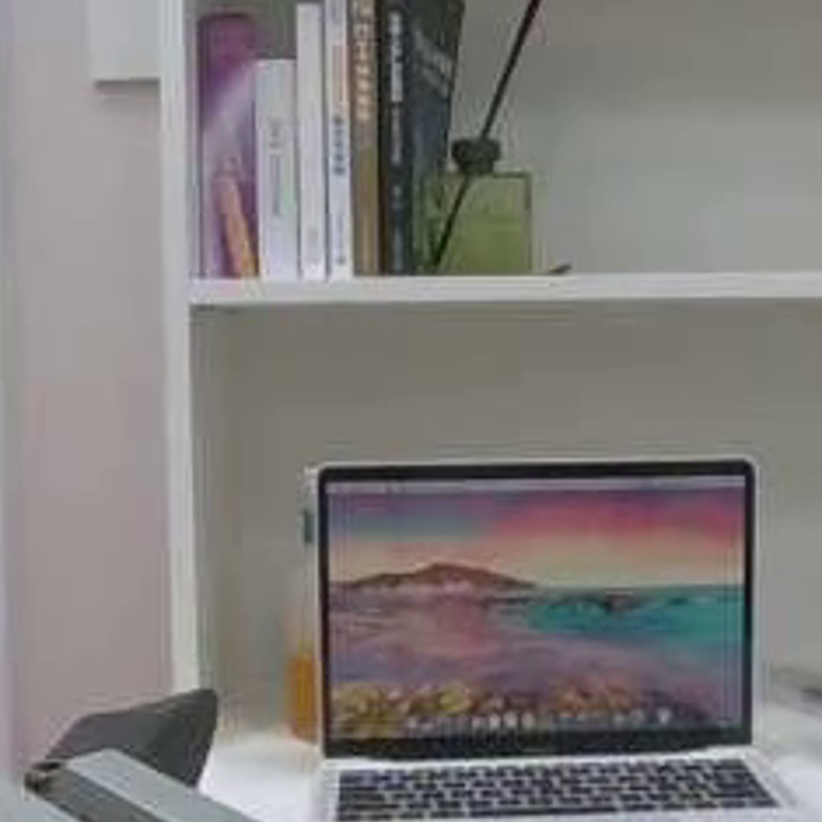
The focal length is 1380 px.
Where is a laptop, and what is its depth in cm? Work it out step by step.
Position in the image: (529, 624)
Edge pixels: (323, 654), (749, 646)
Size in pixels = √((749 - 323)² + (654 - 646)²) = 426 px
True size ≈ 29.5 cm
Depth = focal length × true size / size in pixels = 1380 × 29.5 / 426 = 95.6 cm
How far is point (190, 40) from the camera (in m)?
1.012
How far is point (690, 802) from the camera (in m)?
0.854
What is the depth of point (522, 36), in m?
1.133
